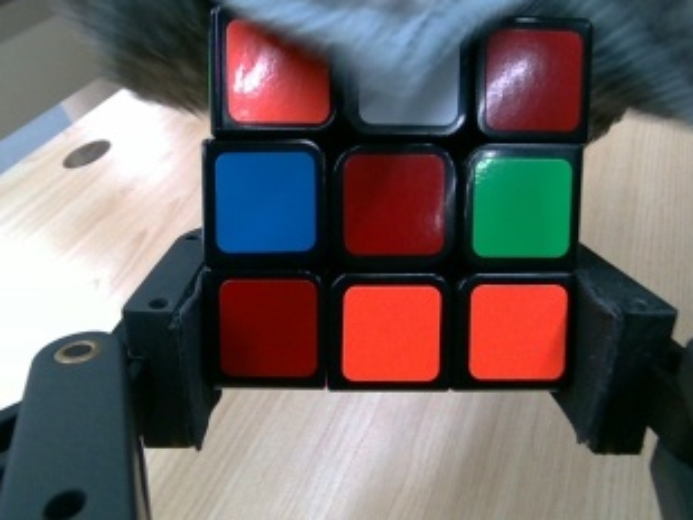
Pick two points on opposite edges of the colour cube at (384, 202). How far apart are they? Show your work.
Real span ≈ 6.2 cm
Opposite edges: (206, 197), (578, 208)
Apparent span = √((578 − 206)² + (208 − 197)²) = 372 px
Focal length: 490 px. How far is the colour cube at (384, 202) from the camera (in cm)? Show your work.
Depth = focal length × real span / apparent span = 490 × 6.2 / 372 = 8.2 cm
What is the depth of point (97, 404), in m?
0.061
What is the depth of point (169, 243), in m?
0.333
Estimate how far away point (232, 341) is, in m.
0.084
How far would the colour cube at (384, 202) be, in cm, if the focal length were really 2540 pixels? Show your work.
Depth = focal length × real span / apparent span = 2540 × 6.2 / 372 = 42.3 cm
